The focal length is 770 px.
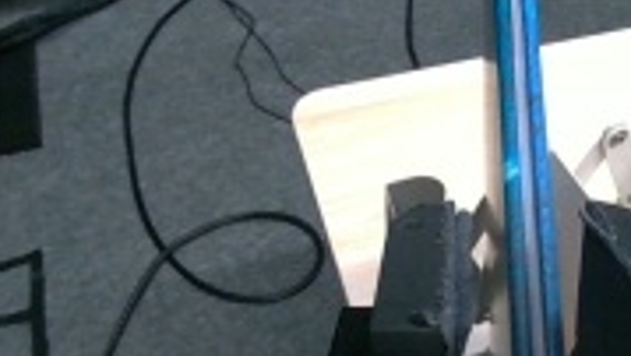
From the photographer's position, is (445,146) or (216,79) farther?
(216,79)

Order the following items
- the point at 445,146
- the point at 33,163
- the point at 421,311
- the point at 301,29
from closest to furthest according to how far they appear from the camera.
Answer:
the point at 421,311
the point at 445,146
the point at 33,163
the point at 301,29

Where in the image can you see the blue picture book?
(516, 5)

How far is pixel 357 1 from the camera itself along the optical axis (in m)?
1.627

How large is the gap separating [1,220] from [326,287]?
540 mm

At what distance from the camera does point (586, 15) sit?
155.3cm

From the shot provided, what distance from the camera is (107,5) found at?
1.664 metres

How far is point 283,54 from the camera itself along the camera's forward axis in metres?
1.543

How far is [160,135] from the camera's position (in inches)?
56.19

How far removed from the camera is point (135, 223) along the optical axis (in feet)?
4.293

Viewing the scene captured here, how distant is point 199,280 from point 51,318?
21.6cm

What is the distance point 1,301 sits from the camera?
1234mm

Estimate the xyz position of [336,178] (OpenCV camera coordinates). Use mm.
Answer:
(15, 0, 498)

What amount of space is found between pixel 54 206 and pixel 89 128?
173 millimetres

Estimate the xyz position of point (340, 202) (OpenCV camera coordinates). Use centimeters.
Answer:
(1.7, 1.6, 48.4)

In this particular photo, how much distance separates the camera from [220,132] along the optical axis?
4.672 ft

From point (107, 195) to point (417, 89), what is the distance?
35.87 inches

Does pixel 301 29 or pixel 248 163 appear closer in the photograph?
pixel 248 163
